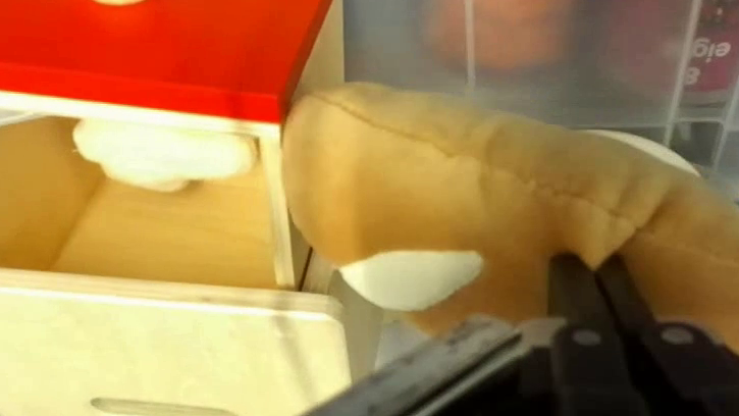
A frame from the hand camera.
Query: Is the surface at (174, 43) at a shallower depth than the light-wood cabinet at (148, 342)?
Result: yes
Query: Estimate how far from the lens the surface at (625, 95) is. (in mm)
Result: 298
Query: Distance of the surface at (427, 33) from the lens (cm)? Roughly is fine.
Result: 29
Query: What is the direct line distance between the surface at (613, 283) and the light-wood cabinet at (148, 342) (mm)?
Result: 175
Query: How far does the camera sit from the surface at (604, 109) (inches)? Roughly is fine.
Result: 12
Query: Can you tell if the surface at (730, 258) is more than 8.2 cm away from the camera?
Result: yes
